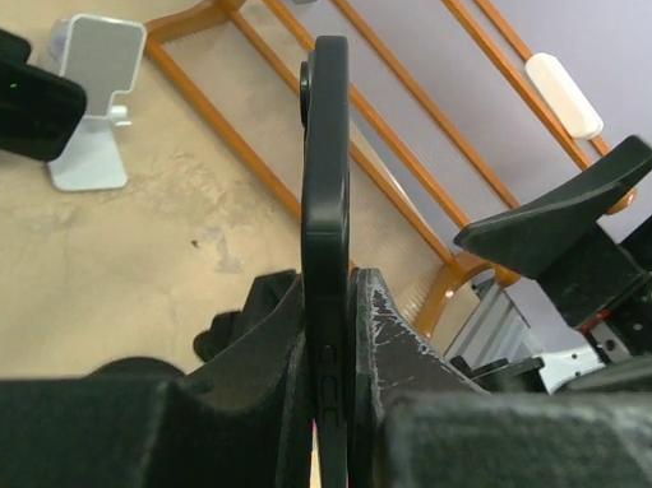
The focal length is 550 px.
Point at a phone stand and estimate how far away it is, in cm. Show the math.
Pixel: (91, 54)
Edges: (74, 190), (96, 16)
Size in pixels = sqrt((96 - 74)**2 + (190 - 16)**2) = 175 px
Actual size ~ 15.5 cm
Distance from the camera = focal length * actual size / size in pixels = 550 * 15.5 / 175 = 48.7 cm
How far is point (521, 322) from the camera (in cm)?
88.6
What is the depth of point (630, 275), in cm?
29.0
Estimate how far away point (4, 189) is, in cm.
45.2
